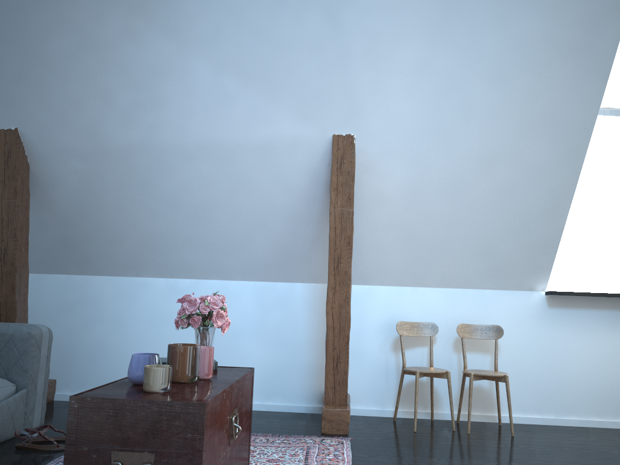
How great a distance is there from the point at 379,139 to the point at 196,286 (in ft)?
5.91

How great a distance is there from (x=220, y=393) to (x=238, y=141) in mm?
2034

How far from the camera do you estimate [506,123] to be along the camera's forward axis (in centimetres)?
330

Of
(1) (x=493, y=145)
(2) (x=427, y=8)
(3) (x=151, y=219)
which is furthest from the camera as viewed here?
(3) (x=151, y=219)

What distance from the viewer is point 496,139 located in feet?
11.0

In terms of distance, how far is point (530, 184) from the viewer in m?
3.51

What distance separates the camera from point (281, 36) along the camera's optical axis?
3106mm

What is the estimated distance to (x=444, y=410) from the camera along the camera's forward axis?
3.90 meters

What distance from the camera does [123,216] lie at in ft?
12.7

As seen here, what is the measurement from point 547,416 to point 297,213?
2.31m

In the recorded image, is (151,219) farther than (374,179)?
Yes

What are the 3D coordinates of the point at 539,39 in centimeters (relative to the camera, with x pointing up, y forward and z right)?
(109, 302, 129)

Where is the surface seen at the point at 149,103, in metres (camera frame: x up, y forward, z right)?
(0.81, 3.38, -1.01)

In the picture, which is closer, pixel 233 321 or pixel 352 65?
pixel 352 65

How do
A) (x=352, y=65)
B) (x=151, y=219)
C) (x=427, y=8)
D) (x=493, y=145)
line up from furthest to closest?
(x=151, y=219) → (x=493, y=145) → (x=352, y=65) → (x=427, y=8)

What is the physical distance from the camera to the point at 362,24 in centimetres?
304

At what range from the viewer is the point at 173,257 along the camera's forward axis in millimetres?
4035

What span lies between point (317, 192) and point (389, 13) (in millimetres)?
1223

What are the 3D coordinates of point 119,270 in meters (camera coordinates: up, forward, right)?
(-0.29, 4.14, -1.47)

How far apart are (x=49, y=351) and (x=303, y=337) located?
1.71m

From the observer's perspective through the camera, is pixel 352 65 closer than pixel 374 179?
Yes

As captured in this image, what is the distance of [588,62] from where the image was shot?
307 centimetres

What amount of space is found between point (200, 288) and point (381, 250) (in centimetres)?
141
